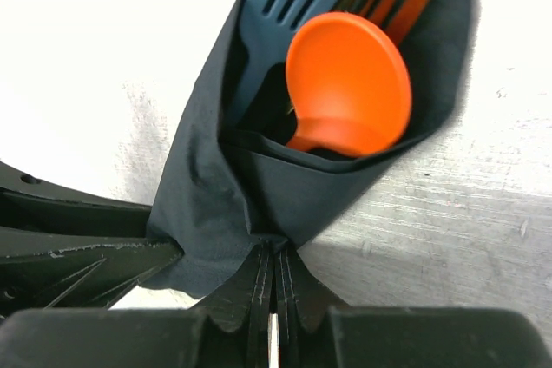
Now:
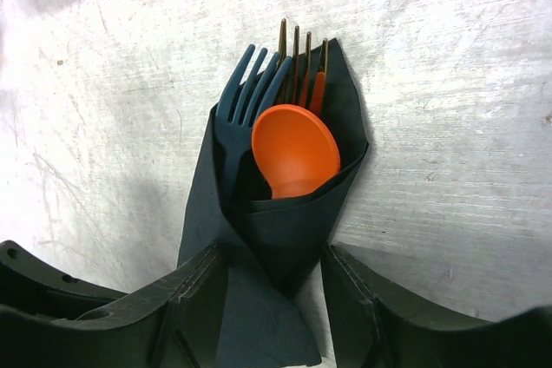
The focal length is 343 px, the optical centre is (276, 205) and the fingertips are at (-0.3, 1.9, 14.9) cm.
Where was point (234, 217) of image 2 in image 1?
[236, 151]
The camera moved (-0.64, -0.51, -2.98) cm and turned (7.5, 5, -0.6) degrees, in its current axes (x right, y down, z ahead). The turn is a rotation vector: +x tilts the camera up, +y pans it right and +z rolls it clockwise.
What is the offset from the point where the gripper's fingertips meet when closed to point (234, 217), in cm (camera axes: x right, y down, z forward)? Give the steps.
Match in image 1: (236, 151)
Lens distortion: small
With the camera's turn undone = (236, 151) rotated by (-7.5, -5, 0.6) degrees = (206, 195)
Shift in x = 206 - 234 = -28 px
Pixels from centre = 206 - 276 = -70 px
Depth = (focal length * move right - pixels from centre * move ahead) / shift = (343 * (-0.64) - (-70) * (-2.98)) / (-28) = (-219.52 - 208.6) / (-28) = -428.12 / (-28) = 15.3 cm
Right of the camera = (x - centre x) * depth / focal length = (234 - 276) * 15.3 / 343 = -1.9 cm
Down from the camera = (y - centre y) * depth / focal length = (217 - 205) * 15.3 / 343 = 0.5 cm
Offset = (right, down, depth) - fingertips = (-1.9, 0.5, 15.3) - (-0.3, 1.9, 14.9) = (-1.6, -1.4, 0.4) cm
If I closed now, would that point be between the fingertips? maybe
